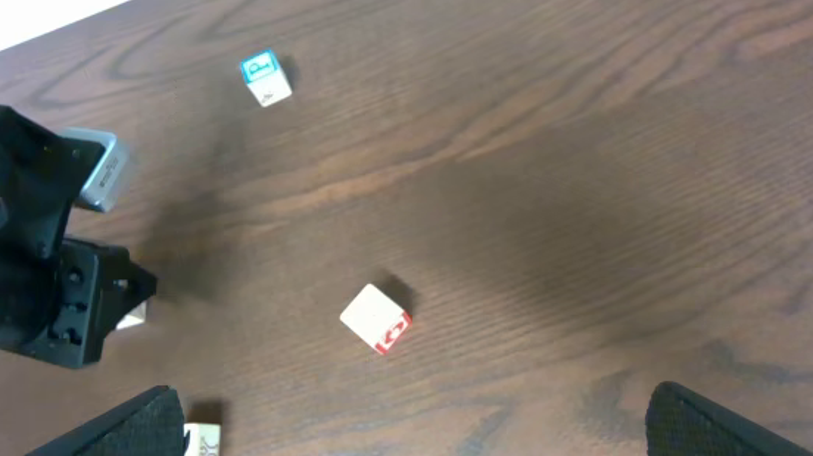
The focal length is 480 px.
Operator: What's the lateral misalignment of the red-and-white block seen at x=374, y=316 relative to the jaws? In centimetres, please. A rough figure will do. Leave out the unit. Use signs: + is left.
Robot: 2
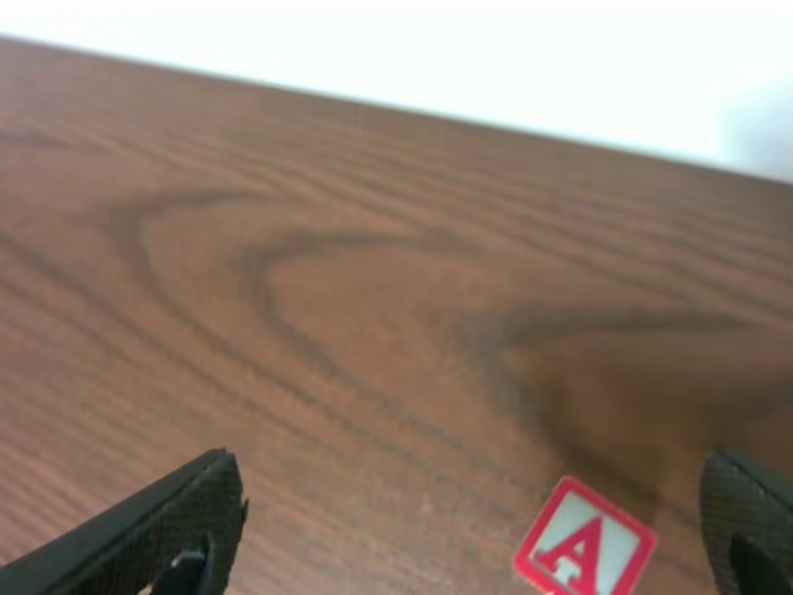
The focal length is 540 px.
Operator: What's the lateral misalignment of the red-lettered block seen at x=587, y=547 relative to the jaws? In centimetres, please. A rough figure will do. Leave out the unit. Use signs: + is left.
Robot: -3
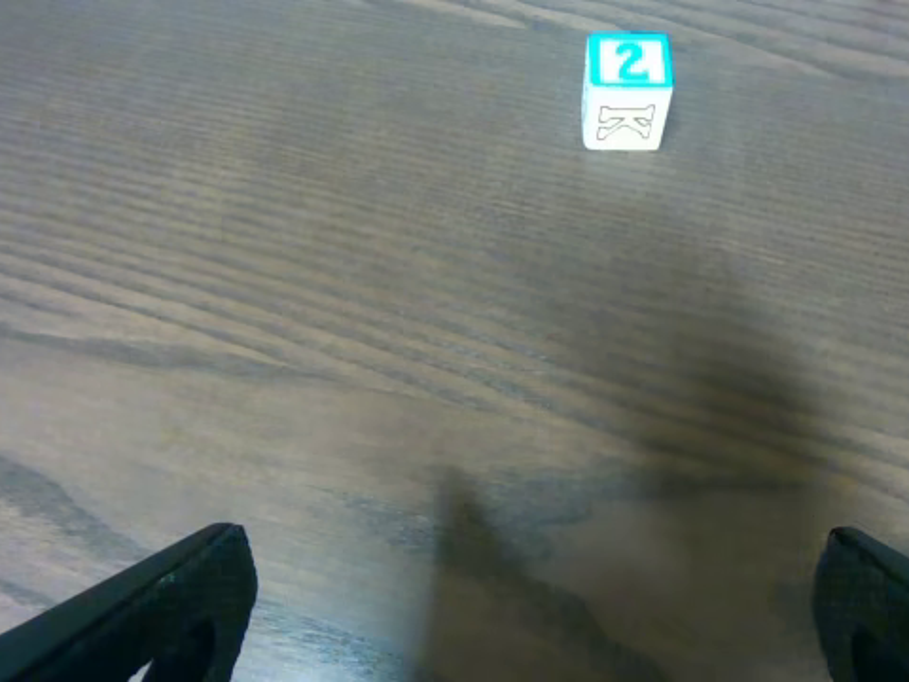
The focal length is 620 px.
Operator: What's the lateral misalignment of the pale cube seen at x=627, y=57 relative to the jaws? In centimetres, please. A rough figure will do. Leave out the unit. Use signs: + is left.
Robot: -4
